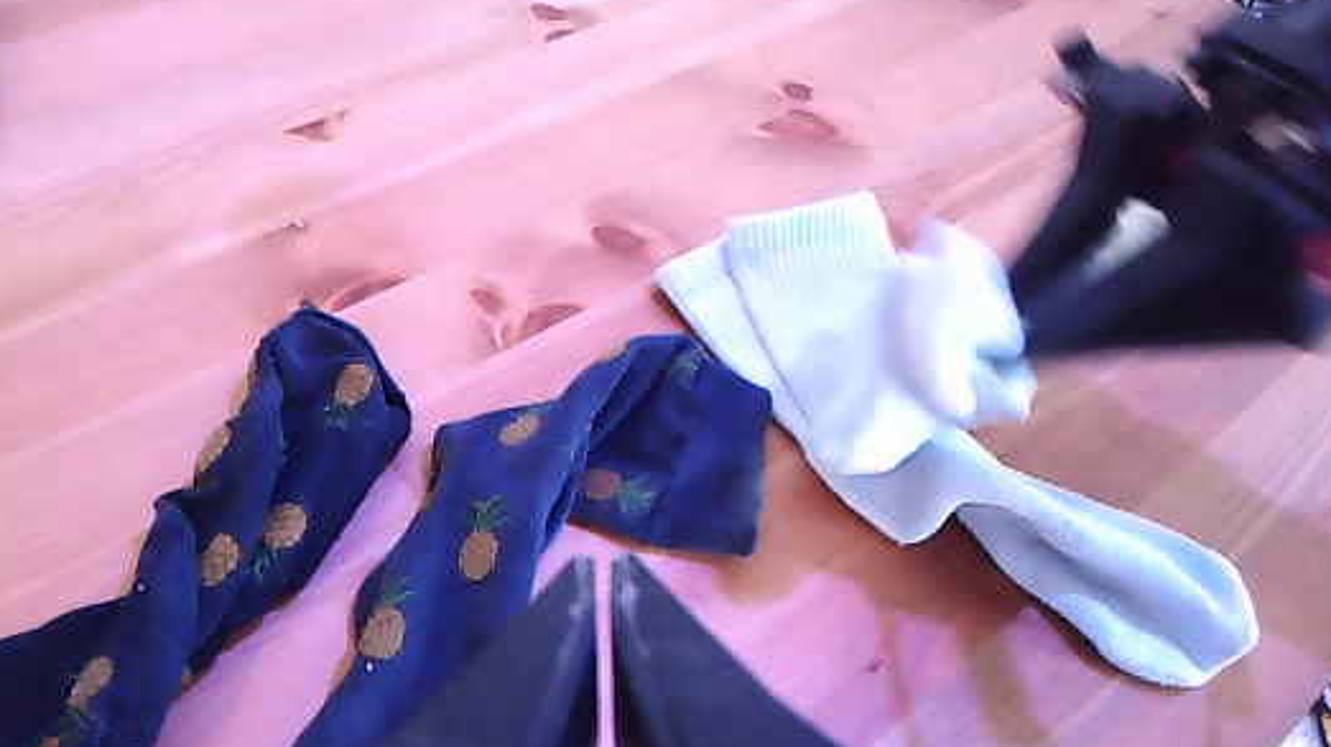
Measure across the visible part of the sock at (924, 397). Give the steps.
Physical span ≈ 21.9 cm
Edges: (771, 217), (1169, 685)
Apparent span = √((1169 - 771)² + (685 - 217)²) = 614 px
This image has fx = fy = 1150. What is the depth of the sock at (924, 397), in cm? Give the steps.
Depth = focal length × physical span / apparent span = 1150 × 21.9 / 614 = 41.0 cm
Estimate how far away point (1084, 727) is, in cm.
38.7
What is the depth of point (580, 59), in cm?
55.0
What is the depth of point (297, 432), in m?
0.37
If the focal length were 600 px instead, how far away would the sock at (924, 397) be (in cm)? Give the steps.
Depth = focal length × physical span / apparent span = 600 × 21.9 / 614 = 21.4 cm
